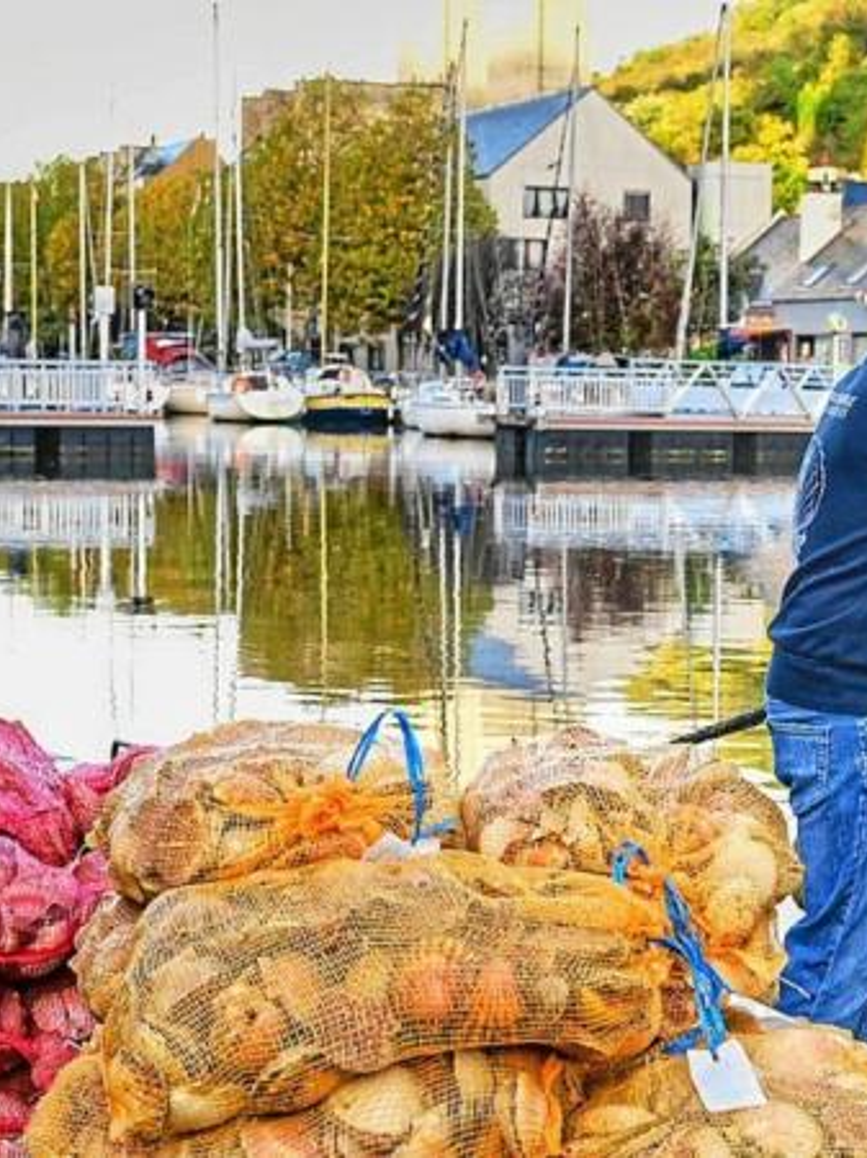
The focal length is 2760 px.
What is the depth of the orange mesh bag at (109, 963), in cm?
420.1
